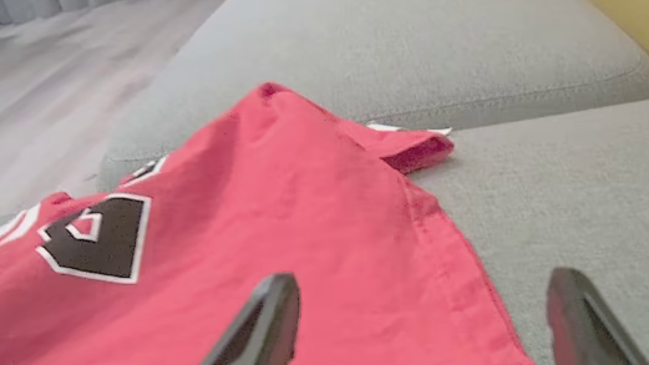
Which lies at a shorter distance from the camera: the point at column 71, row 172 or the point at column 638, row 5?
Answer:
the point at column 638, row 5
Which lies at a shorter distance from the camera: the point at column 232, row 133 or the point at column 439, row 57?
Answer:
the point at column 232, row 133
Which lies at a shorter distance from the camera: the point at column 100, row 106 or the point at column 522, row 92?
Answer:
the point at column 522, row 92
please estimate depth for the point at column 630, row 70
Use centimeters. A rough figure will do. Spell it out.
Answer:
fifty-three centimetres
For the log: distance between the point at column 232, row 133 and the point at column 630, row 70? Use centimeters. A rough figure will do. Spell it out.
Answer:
thirty-nine centimetres
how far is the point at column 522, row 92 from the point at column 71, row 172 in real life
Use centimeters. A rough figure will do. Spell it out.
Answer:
one hundred twenty-six centimetres
